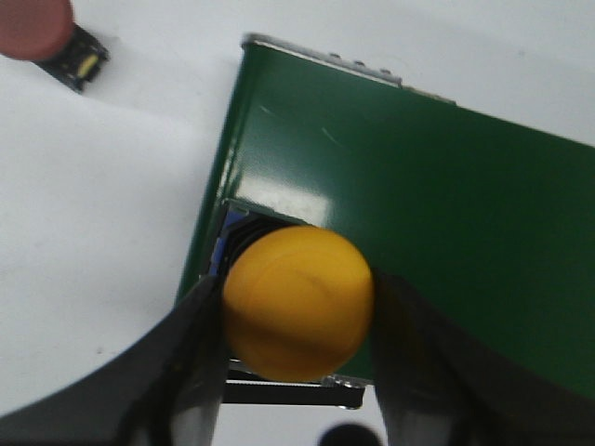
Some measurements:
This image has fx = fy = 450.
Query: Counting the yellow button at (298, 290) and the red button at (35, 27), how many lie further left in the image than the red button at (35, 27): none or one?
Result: none
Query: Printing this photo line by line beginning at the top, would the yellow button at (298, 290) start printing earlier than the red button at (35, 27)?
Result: no
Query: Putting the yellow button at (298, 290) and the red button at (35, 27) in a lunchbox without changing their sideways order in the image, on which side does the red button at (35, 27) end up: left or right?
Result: left
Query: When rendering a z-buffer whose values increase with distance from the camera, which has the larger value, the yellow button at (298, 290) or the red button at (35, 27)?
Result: the red button
